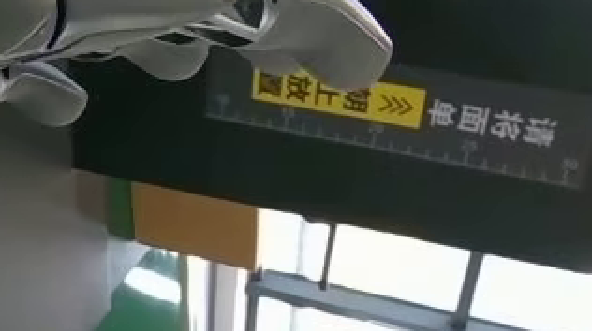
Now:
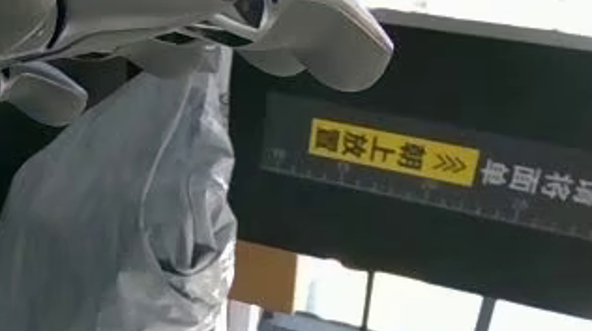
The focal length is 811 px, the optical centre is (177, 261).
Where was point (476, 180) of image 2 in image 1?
[424, 121]
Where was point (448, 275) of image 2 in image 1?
[400, 223]
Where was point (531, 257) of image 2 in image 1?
[483, 201]
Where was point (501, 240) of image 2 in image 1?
[452, 184]
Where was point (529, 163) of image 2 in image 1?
[477, 102]
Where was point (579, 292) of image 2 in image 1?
[533, 237]
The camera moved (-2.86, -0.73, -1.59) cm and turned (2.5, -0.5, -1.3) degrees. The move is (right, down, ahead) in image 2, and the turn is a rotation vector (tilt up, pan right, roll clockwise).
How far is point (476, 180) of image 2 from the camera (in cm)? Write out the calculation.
Match in image 1: (424, 121)
Lens distortion: small
Corrected for the turn = (424, 121) rotated by (-2.5, 0.5, 1.3) degrees = (433, 163)
Disparity in x = 433 - 476 = -43 px
Pixels from centre = 433 - 177 = 256 px
Depth = (focal length * move right - pixels from centre * move ahead) / disparity = (811 * (-2.86) - 256 * (-1.59)) / (-43) = (-2319.46 - (-407.04)) / (-43) = -1912.42 / (-43) = 44.5 cm
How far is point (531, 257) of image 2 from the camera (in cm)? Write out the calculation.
Match in image 1: (483, 201)
Lens distortion: small
Corrected for the turn = (483, 201) rotated by (-2.5, 0.5, 1.3) degrees = (491, 243)
Disparity in x = 491 - 531 = -40 px
Pixels from centre = 491 - 177 = 314 px
Depth = (focal length * move right - pixels from centre * move ahead) / disparity = (811 * (-2.86) - 314 * (-1.59)) / (-40) = (-2319.46 - (-499.26)) / (-40) = -1820.2 / (-40) = 45.5 cm
